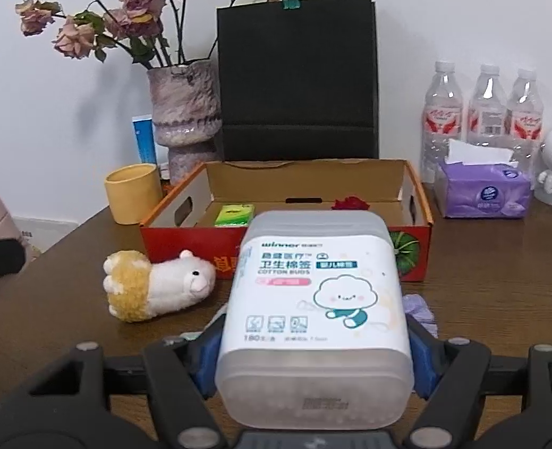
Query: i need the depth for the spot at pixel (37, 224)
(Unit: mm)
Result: about 1131 millimeters
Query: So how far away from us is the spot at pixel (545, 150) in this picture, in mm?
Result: about 544 millimeters
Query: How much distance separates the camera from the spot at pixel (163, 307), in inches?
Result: about 15.3 inches
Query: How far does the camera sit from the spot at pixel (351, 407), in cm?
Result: about 10.3 centimeters
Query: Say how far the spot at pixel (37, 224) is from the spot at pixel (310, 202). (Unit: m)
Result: about 0.980 meters
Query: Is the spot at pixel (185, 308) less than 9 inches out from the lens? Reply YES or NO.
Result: NO
